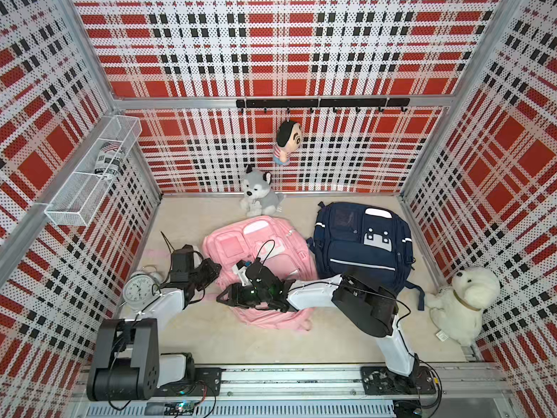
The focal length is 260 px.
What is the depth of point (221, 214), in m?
1.163
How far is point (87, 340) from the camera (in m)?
0.795
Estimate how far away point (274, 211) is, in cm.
114.6
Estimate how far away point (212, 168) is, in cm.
118.0
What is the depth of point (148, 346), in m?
0.433
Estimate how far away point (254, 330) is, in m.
0.848
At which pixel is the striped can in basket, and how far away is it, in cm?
(109, 161), 74.6 cm
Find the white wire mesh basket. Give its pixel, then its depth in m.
(77, 203), 0.695 m
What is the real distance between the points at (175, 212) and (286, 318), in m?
0.694
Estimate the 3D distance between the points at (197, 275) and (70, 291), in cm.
35.1
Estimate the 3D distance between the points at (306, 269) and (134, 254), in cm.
71.0
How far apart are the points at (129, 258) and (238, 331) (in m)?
0.543
